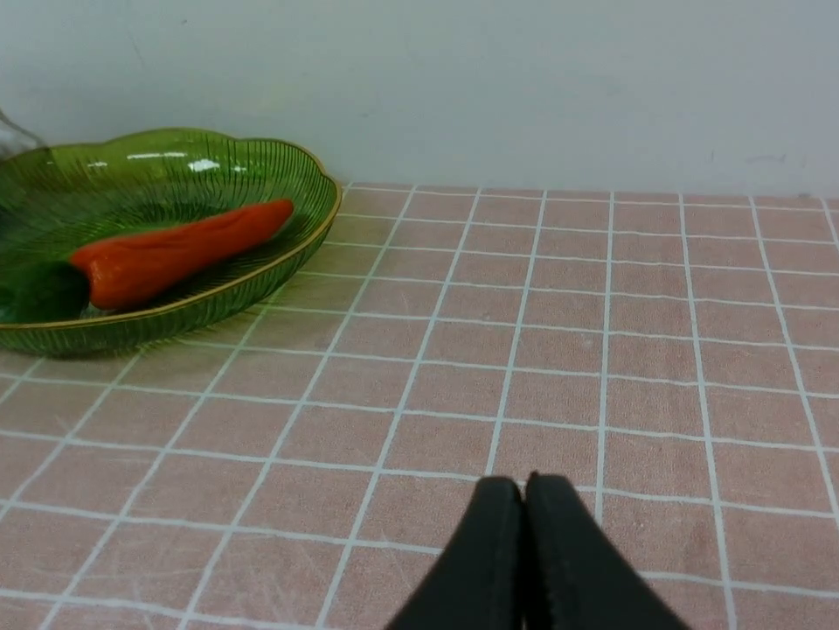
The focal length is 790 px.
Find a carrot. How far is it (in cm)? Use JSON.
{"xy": [133, 265], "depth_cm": 42.1}
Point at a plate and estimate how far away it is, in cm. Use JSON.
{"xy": [71, 195], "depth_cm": 52.3}
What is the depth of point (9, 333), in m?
0.36
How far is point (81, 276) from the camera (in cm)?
41.0
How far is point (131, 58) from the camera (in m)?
0.54
